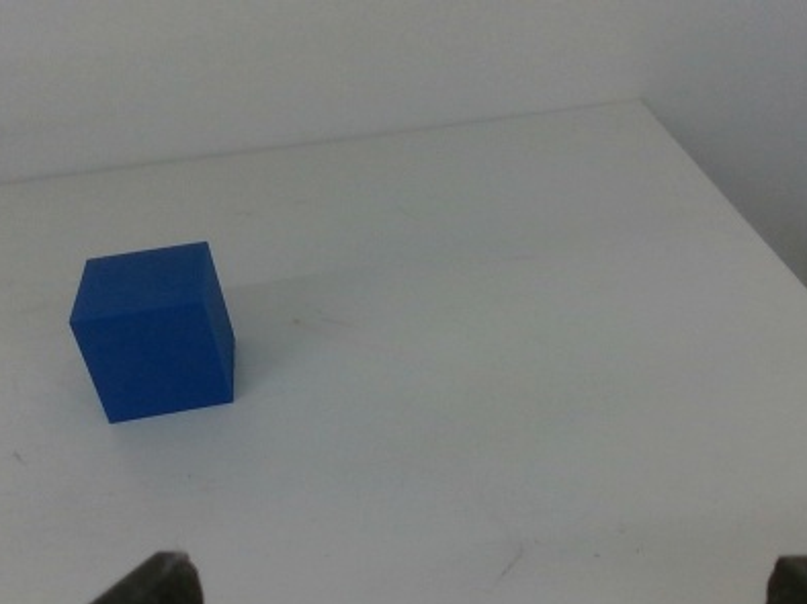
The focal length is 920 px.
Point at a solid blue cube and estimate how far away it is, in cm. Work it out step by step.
Location: (152, 332)
Edges: (138, 252), (166, 412)
Size in pixels = sqrt((166 - 138)^2 + (412 - 252)^2) = 162 px
Actual size: about 6.9 cm
Distance from the camera = focal length * actual size / size in pixels = 920 * 6.9 / 162 = 39.2 cm
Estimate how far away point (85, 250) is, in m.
0.525
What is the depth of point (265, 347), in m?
0.425
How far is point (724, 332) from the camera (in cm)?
40.0
